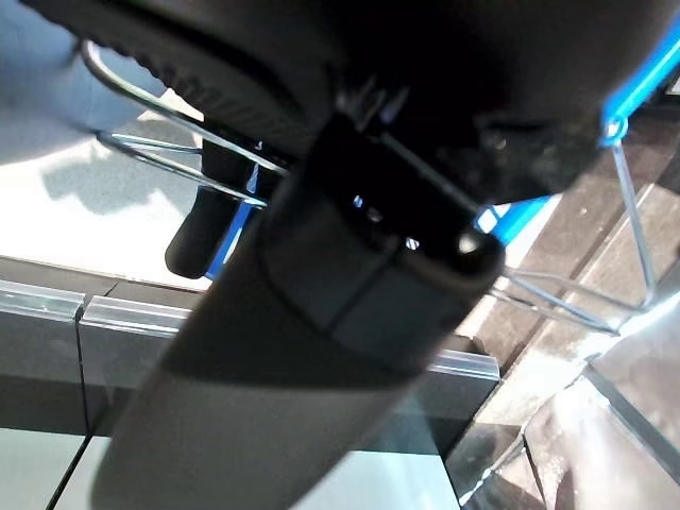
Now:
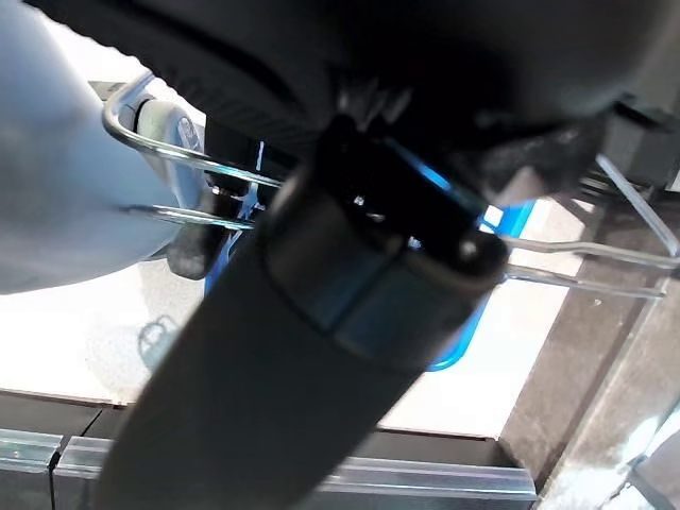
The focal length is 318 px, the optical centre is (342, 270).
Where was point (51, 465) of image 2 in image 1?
[77, 317]
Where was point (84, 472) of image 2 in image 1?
[107, 325]
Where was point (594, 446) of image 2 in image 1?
[556, 339]
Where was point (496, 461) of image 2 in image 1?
[468, 351]
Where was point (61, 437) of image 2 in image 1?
[83, 295]
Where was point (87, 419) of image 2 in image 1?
[105, 287]
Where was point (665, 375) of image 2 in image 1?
[632, 280]
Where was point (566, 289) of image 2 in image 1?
[557, 201]
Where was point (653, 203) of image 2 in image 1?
[652, 107]
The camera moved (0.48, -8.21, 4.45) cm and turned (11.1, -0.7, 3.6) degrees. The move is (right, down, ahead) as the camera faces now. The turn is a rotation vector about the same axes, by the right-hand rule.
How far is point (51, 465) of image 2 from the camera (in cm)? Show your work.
Same point in image 1: (77, 317)
Lens distortion: too large to triangulate
Estimated depth ≈ 44.8 cm
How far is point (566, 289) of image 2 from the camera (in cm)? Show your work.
Same point in image 1: (557, 201)
Lens distortion: small
With the camera's turn undone = (557, 201) rotated by (-11.1, 0.7, -3.6) degrees = (554, 250)
Disparity in y = 250 − 289 = -39 px
Pixels from centre = 250 − 270 = -20 px
Depth = (focal length × move down − pixels from centre × move ahead) / disparity = (318 × (-8.21) − (-20) × 4.45) / (-39) = (-2610.78 − (-89)) / (-39) = -2521.78 / (-39) = 64.7 cm
